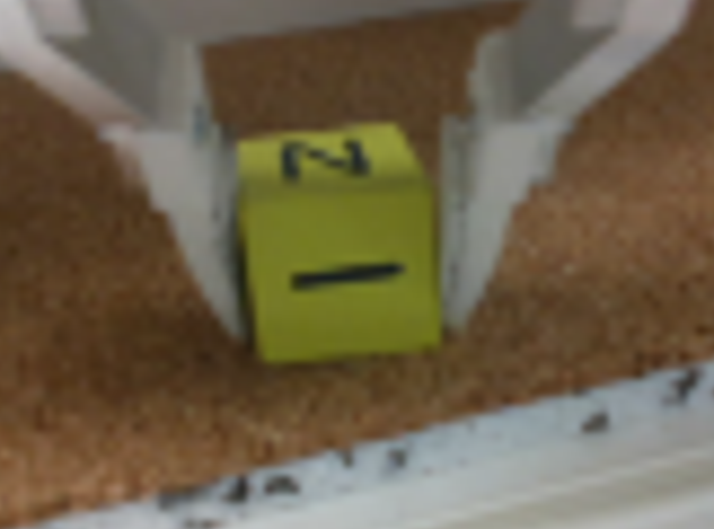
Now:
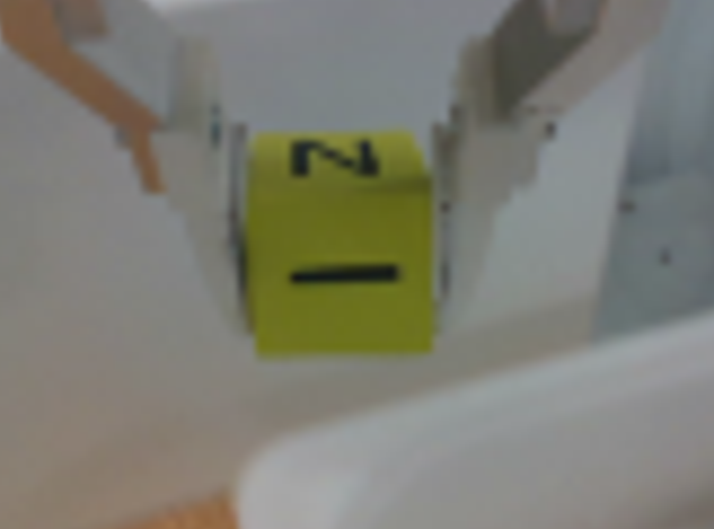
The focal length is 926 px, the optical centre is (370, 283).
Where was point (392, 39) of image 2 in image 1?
out of view
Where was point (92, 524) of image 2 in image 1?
out of view
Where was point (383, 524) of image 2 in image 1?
out of view
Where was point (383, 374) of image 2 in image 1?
out of view
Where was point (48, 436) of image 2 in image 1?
out of view
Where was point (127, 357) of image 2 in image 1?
out of view
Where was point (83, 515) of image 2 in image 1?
out of view
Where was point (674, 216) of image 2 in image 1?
out of view
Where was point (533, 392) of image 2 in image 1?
out of view
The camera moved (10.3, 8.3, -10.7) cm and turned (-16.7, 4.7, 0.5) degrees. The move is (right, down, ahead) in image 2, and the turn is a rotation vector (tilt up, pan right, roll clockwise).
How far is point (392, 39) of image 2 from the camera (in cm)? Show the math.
Match in image 1: out of view, so can't triangulate
Depth ≈ 29.2 cm
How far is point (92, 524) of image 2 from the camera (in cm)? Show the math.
Match in image 1: out of view, so can't triangulate
Depth ≈ 38.6 cm
